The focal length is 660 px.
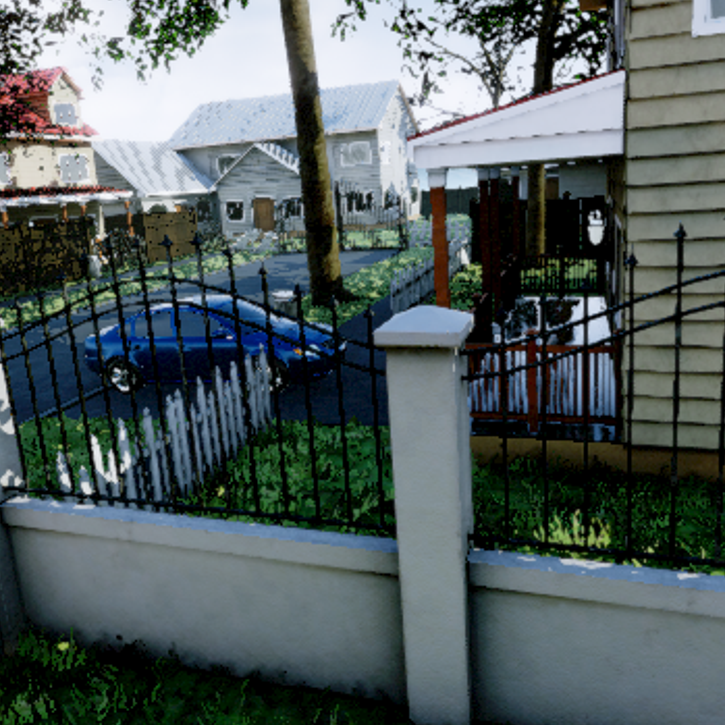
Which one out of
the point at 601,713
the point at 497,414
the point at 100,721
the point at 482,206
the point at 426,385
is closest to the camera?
the point at 426,385

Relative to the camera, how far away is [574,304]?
1337 cm

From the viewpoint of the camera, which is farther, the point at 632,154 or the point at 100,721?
the point at 632,154

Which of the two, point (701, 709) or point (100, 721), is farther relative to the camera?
point (100, 721)

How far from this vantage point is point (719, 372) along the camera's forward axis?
20.4ft

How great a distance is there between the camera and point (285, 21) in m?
15.8

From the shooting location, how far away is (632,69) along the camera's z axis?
5720mm

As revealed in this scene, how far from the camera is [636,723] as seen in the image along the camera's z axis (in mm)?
3647

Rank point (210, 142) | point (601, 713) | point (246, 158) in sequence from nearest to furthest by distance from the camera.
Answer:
point (601, 713) → point (246, 158) → point (210, 142)

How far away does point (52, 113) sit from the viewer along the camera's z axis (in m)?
30.6

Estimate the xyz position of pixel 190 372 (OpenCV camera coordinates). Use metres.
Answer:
(-2.84, 0.13, 10.95)

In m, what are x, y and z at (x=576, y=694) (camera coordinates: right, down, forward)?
(1.15, 1.77, 3.71)

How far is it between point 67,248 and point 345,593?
26.3m

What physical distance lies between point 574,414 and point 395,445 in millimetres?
3971

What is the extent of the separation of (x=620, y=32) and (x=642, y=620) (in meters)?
6.92

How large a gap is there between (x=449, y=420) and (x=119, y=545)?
2516 mm

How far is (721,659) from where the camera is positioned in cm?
340

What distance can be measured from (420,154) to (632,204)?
205 centimetres

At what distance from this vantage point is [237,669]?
4454mm

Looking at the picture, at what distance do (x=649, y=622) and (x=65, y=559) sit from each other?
372 centimetres

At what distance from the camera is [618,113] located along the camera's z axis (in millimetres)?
5863

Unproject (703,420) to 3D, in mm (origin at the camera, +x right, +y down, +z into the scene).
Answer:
(3216, 526, 6355)

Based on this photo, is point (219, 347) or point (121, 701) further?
point (219, 347)
